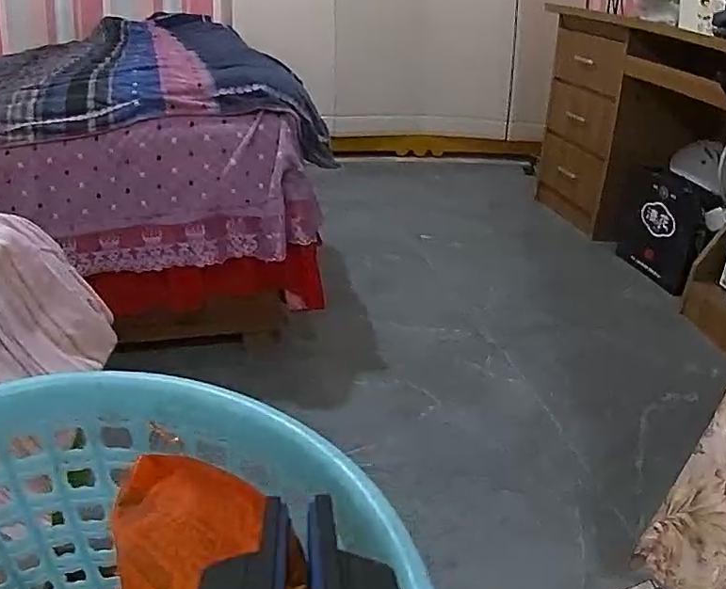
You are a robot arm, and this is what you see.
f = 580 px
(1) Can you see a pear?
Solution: No
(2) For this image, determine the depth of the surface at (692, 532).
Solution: Approximately 0.578 metres
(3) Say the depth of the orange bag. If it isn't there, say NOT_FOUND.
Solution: Approximately 0.164 metres
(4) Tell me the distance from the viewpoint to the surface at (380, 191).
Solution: Approximately 2.040 metres
